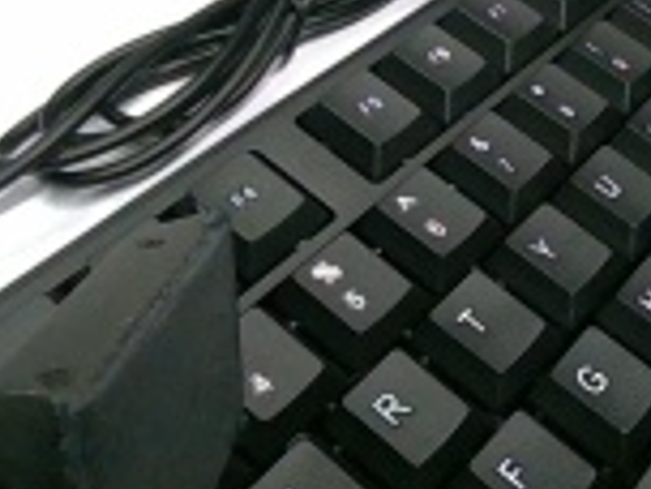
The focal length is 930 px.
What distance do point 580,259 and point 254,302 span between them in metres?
0.05

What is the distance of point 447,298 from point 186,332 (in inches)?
2.57

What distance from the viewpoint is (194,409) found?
8.6 cm

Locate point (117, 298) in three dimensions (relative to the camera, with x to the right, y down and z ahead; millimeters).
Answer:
(-17, 4, 80)

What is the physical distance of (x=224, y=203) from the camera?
0.15m

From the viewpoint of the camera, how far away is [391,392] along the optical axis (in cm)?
13.2

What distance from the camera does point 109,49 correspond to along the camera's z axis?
0.652 feet

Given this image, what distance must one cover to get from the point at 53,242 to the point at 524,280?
0.08 meters

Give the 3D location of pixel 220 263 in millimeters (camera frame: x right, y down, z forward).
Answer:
(-10, 2, 91)

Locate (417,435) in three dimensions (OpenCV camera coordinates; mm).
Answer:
(13, 26, 128)

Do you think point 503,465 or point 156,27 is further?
point 156,27

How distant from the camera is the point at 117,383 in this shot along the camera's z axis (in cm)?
7.0

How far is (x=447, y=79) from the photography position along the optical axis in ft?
0.55

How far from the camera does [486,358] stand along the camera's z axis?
0.445 ft

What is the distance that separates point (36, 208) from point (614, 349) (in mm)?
103

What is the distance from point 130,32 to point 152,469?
0.465ft

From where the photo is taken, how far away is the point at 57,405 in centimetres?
6.6

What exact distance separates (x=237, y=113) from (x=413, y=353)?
0.241 feet

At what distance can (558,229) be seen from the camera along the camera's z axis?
15.0 centimetres
